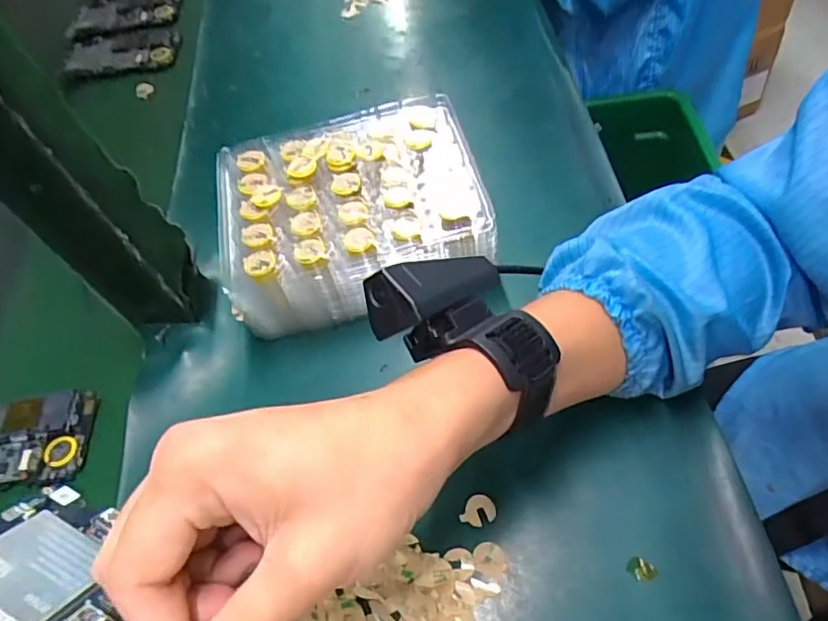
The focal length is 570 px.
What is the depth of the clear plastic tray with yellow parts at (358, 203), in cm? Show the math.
Edges: (220, 270), (489, 195)
Physical span ≈ 20.8 cm
Span in the image = sqrt((489 - 220)^2 + (270 - 195)^2) = 279 px
Depth = focal length * physical span / span in the image = 570 * 20.8 / 279 = 42.5 cm
